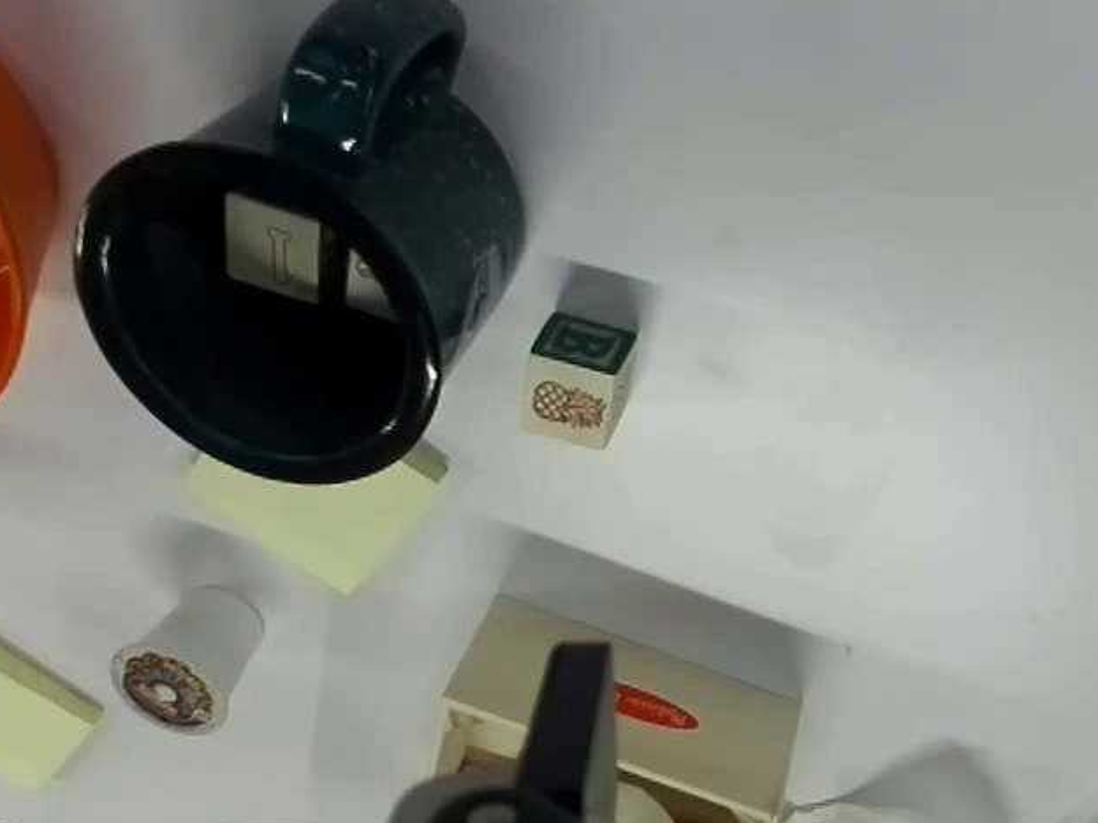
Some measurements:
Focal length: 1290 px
If crop_x is updated from the dark mug's center x to the wooden cube near x=583, y=350's center x, does the crop move toward the right or left?
Answer:
Right
Measuring x from the photo's centre, increasing to the left, is the dark mug's horizontal error negative or positive?
Answer:
Positive
